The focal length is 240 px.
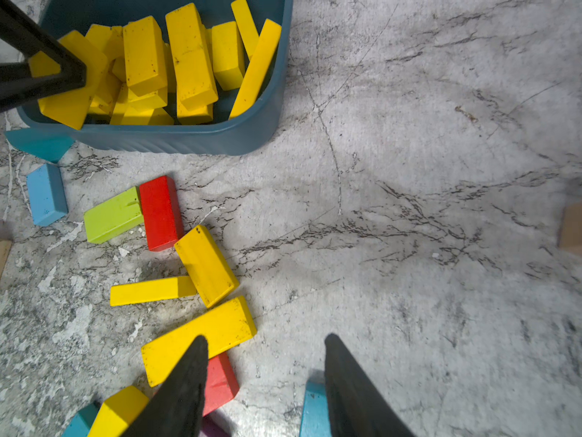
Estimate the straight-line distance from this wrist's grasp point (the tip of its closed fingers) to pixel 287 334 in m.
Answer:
0.10

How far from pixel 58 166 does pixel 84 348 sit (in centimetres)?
18.8

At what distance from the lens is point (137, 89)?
189mm

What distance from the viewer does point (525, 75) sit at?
0.21 meters

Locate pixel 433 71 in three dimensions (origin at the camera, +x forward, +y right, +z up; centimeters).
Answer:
(22.3, 12.2, 11.9)

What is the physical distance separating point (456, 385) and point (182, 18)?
0.34 meters

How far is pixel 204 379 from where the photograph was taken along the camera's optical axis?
82 millimetres

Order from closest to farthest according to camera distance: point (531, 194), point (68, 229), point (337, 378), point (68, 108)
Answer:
point (337, 378), point (68, 108), point (531, 194), point (68, 229)

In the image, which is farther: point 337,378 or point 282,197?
point 282,197

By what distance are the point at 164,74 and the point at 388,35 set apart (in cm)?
20.7

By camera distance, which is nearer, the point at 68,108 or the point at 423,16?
the point at 68,108

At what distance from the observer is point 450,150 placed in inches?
8.24

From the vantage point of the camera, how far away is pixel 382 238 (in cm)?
20.2

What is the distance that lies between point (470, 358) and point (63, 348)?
0.34m

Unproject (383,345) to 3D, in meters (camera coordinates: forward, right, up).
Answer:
(0.187, 0.065, -0.085)

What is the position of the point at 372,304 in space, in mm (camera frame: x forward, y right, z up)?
(193, 60, -60)

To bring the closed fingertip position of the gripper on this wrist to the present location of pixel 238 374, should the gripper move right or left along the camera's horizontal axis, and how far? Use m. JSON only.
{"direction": "left", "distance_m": 0.033}

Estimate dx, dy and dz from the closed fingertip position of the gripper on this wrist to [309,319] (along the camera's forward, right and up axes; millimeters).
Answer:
(99, 22, -25)

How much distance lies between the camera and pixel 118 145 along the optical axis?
211 millimetres

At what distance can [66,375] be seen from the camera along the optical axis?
0.20 metres

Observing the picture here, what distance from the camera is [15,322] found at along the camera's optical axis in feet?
0.72

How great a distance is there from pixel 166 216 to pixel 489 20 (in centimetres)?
32.4

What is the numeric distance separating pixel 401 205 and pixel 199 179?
0.589 feet

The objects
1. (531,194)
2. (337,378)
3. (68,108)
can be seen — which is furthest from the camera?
(531,194)

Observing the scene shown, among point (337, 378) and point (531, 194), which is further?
point (531, 194)

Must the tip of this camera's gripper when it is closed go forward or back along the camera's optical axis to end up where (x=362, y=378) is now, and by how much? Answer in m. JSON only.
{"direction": "back", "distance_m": 0.020}

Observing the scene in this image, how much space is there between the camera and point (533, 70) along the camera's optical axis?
0.21 metres
